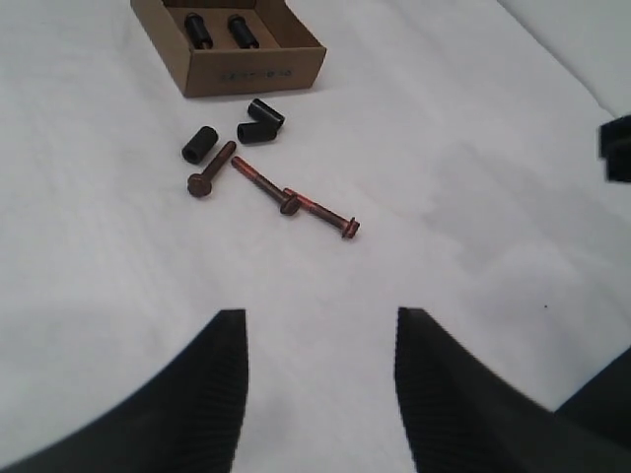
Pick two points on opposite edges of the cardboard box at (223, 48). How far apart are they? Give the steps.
True size: about 16.2 cm
Opposite edges: (156, 48), (324, 48)
Apparent size = 324 - 156 = 168 px
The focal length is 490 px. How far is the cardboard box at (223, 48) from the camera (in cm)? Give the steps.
Distance from the camera = focal length * true size / apparent size = 490 * 16.2 / 168 = 47.2 cm
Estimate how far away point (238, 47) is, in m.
0.517
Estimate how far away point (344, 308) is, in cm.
39.1
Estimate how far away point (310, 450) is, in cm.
31.6
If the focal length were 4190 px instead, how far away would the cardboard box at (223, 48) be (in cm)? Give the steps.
Distance from the camera = focal length * true size / apparent size = 4190 * 16.2 / 168 = 404.0 cm
